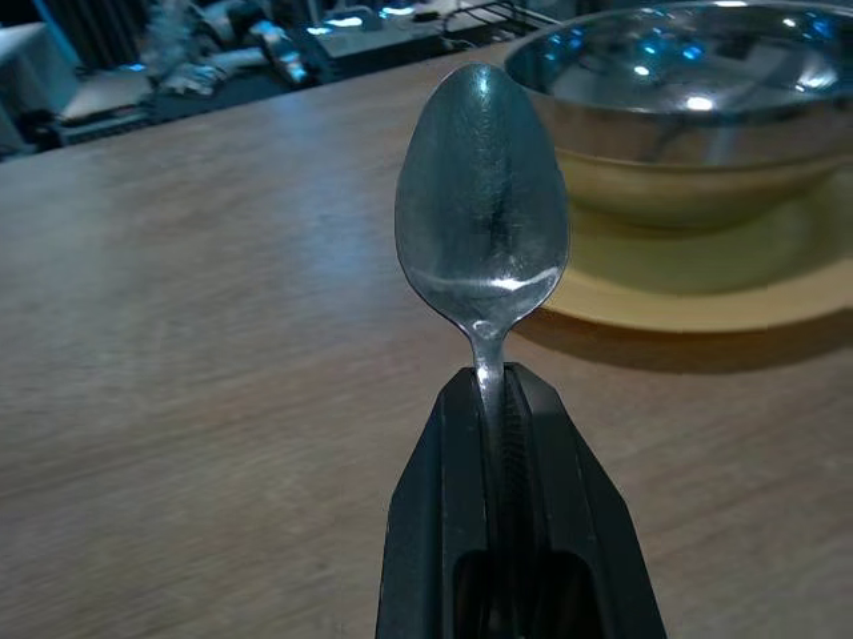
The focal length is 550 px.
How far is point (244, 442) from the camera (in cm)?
19.6
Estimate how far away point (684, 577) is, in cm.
14.1
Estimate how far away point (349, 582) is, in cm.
15.3
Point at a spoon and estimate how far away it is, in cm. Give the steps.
Position in the image: (481, 216)
Edge pixels: (412, 285), (555, 285)
Size in the image = 555 - 412 = 143 px
Actual size ≈ 3.2 cm
Distance = focal length · actual size / size in the image = 550 · 3.2 / 143 = 12.3 cm
